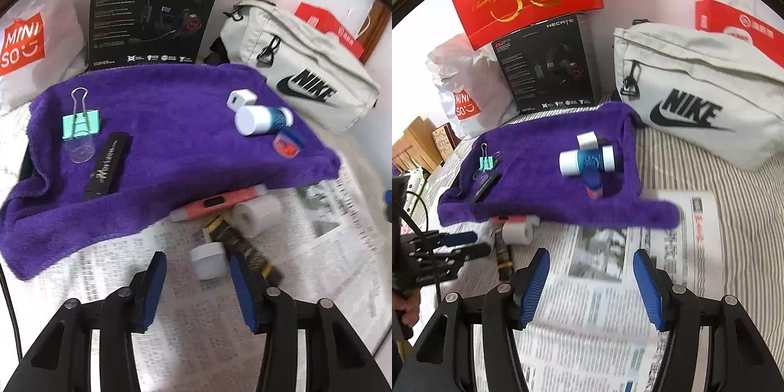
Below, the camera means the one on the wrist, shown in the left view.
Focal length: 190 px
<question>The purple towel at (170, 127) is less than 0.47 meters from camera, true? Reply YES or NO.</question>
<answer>YES</answer>
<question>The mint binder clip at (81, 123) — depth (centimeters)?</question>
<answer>Its depth is about 16 centimeters.</answer>
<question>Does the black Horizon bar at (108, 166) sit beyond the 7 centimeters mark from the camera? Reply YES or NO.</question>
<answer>YES</answer>
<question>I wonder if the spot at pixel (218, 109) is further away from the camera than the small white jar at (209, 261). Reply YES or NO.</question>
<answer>YES</answer>
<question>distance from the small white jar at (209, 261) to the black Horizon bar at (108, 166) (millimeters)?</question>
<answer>Just about 109 millimeters.</answer>
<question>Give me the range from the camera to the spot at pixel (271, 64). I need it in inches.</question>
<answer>Somewhere near 10 inches.</answer>
